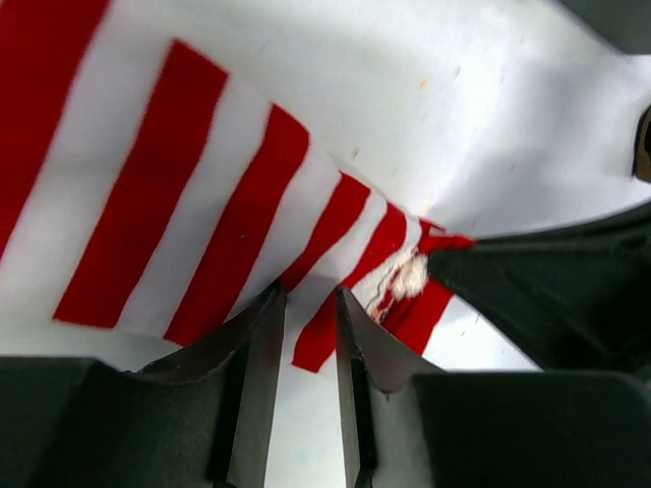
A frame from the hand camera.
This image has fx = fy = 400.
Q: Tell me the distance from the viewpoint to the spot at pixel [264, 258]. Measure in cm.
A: 13.3
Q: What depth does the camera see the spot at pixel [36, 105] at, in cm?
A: 8.5
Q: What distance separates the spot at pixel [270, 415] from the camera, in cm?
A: 12.4
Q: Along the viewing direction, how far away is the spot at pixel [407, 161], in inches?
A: 6.9
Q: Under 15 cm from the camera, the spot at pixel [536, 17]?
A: no
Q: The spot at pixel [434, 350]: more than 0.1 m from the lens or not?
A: yes
